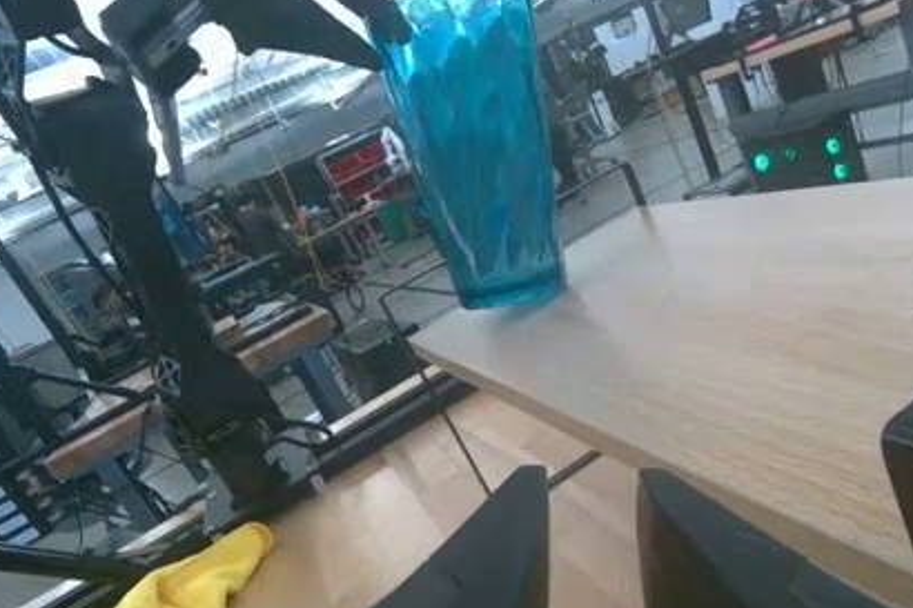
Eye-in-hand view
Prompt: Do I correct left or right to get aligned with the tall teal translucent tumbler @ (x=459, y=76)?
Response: left

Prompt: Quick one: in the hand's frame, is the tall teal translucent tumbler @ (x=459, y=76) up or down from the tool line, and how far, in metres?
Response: 0.073 metres up

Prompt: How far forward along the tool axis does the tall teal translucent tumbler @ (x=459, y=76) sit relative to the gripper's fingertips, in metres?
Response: 0.314 metres

